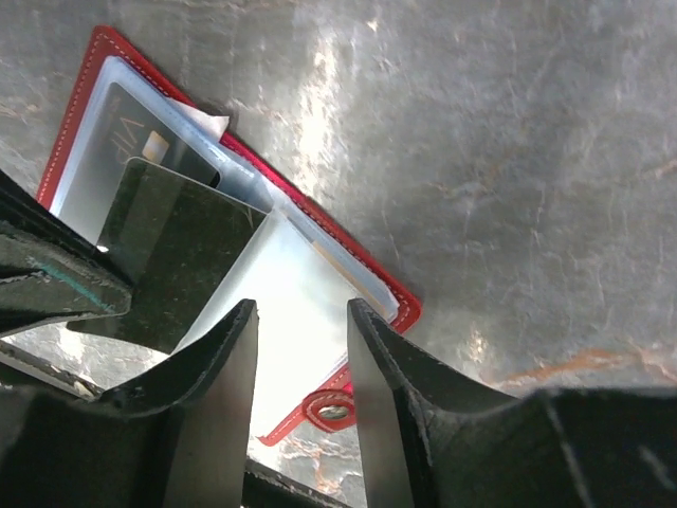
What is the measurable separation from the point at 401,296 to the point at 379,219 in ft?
0.095

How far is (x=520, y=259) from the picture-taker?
146 millimetres

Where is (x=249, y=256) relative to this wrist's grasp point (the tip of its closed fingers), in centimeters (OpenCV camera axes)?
(-2.3, -1.7, 2.5)

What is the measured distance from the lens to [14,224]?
0.127 m

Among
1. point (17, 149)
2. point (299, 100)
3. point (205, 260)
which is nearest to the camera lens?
point (299, 100)

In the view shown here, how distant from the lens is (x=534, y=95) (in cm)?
13.0

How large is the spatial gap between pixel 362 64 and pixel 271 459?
0.580 ft

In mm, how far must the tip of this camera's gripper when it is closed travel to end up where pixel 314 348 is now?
38

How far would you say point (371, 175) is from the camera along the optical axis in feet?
0.500

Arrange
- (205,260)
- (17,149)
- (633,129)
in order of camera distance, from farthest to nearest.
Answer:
(17,149), (205,260), (633,129)

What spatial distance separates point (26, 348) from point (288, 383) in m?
0.170

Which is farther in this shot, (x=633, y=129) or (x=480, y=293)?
(x=480, y=293)

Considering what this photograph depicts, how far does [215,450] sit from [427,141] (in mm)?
108

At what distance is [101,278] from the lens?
0.513ft

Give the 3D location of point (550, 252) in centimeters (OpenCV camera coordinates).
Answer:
(6.4, -0.1, 14.3)

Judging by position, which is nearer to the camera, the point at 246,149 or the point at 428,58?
the point at 428,58

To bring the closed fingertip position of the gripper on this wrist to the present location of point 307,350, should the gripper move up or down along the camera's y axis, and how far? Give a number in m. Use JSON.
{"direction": "down", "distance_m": 0.021}

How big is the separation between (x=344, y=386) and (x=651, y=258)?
112 mm

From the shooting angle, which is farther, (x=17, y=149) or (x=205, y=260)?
(x=17, y=149)

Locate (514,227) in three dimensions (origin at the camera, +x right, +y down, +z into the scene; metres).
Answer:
(0.054, -0.008, 0.144)

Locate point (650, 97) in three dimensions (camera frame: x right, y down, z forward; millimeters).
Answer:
(80, -40, 123)

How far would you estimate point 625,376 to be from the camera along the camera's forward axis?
0.486 ft

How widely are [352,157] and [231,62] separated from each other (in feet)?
0.175

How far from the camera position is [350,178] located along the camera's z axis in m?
0.155

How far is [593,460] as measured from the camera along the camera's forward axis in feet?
0.104

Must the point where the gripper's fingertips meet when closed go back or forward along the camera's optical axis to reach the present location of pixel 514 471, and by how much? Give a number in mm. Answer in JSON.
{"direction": "back", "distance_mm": 111}

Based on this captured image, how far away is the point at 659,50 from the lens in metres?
0.119
